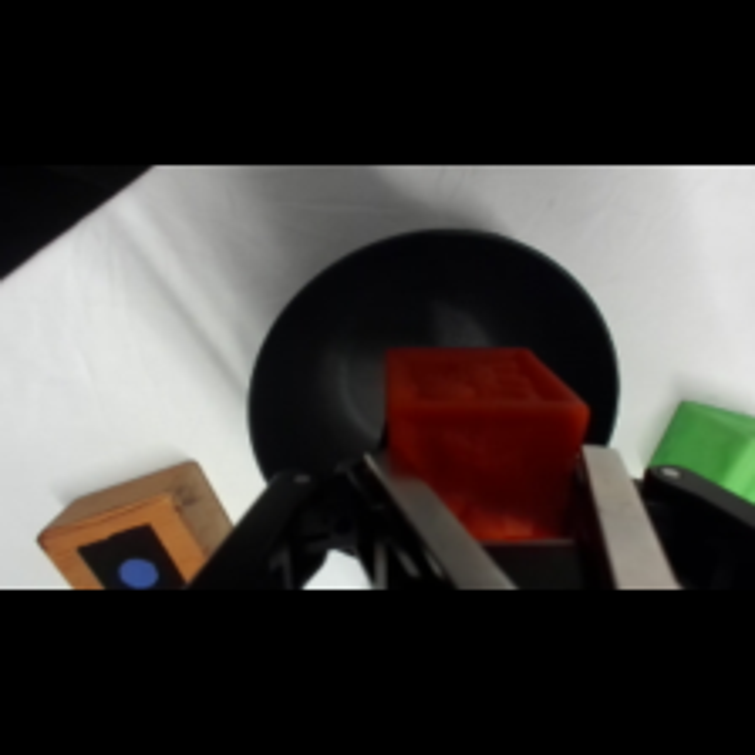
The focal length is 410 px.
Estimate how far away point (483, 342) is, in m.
0.239
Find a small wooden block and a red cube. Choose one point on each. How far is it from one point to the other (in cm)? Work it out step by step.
Small wooden block: at (139, 540), depth ~ 23.7 cm
Red cube: at (480, 423), depth ~ 10.7 cm
Difference in the image plane ~ 18.5 cm
Depth difference = 23.7 - 10.7 = 13.0 cm
Straight-line distance = sqrt(difference in the image plane**2 + depth difference**2) = sqrt(18.5**2 + 13.0**2) = 22.6 cm
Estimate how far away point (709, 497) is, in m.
0.098
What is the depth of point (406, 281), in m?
0.216
